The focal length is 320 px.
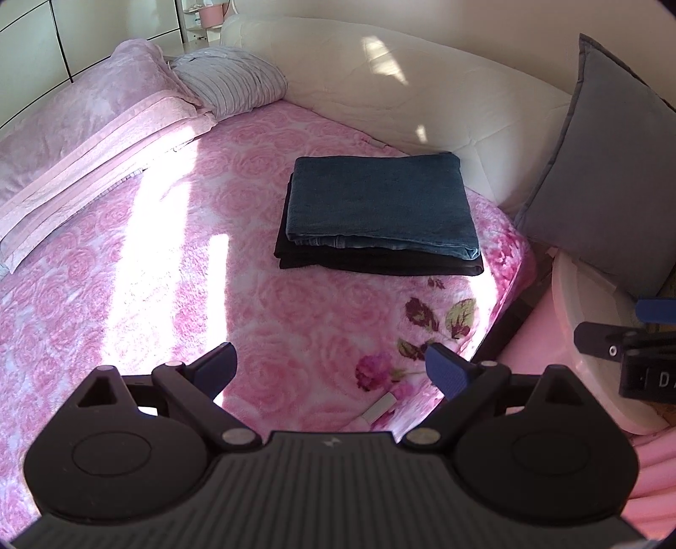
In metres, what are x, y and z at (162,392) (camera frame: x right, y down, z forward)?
(-0.051, 0.035, 0.080)

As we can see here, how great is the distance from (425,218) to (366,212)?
0.101 meters

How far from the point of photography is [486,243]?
0.544 metres

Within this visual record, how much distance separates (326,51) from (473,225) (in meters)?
0.618

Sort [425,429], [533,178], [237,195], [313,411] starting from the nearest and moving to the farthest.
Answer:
1. [425,429]
2. [313,411]
3. [533,178]
4. [237,195]

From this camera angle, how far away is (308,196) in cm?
56.2

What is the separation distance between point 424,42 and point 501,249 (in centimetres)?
48.5

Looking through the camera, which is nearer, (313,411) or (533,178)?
(313,411)

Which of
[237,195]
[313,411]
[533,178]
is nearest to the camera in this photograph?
[313,411]

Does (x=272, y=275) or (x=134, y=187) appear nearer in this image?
(x=272, y=275)

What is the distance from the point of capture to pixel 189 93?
0.707 metres

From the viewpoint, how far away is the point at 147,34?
1319 millimetres

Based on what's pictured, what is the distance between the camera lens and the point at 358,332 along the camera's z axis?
0.466 metres

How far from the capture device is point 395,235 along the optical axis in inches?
19.42

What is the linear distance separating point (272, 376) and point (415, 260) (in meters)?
0.287

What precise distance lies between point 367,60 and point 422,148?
10.43 inches

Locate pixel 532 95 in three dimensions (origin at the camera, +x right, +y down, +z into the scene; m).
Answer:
(0.375, -0.339, 0.434)

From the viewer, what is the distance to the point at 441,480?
0.157ft

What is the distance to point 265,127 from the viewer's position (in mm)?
828

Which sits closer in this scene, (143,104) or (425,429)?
(425,429)

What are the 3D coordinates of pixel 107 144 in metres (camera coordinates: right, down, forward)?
(-0.562, -0.325, 0.588)

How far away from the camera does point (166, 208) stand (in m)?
0.657

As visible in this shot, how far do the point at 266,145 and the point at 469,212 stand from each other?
543 millimetres
